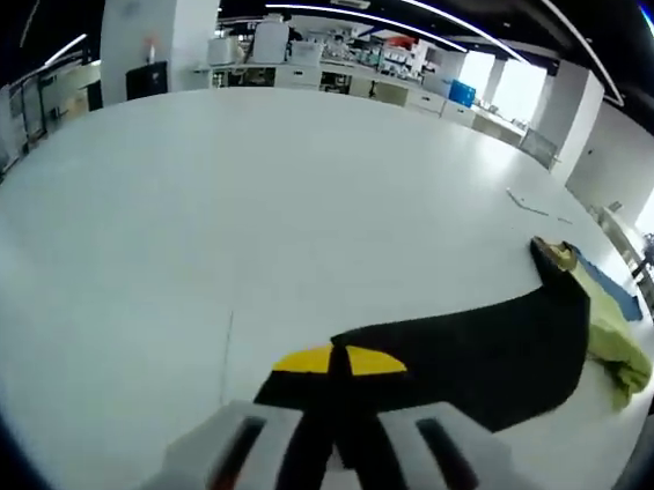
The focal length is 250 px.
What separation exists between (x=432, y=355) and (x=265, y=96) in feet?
2.42

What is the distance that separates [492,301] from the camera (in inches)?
7.54

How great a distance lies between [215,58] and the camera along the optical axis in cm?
152.4

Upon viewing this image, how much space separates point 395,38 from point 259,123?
6.27m

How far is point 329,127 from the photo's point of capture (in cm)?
44.6

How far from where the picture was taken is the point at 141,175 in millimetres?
261

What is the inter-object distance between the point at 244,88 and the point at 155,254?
77.0 cm

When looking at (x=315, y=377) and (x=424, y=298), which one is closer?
(x=315, y=377)

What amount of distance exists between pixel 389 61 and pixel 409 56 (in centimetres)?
52.8

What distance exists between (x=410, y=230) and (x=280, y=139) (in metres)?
0.26

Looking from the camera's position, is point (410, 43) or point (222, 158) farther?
point (410, 43)

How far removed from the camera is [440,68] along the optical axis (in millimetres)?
3974

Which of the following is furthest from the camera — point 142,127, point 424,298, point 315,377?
point 142,127

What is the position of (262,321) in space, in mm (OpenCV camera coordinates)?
(-44, 52, 155)

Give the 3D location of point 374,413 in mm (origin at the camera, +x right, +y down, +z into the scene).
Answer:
(14, 51, 60)

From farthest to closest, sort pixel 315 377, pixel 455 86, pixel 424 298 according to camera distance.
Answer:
pixel 455 86 → pixel 424 298 → pixel 315 377

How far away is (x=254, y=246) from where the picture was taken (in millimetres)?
202

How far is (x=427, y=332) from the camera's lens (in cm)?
15.1

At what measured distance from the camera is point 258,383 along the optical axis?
125 millimetres

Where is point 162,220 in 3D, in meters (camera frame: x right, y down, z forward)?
(-0.168, -0.025, 0.207)

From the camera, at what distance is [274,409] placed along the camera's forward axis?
62mm

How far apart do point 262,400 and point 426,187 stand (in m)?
0.33
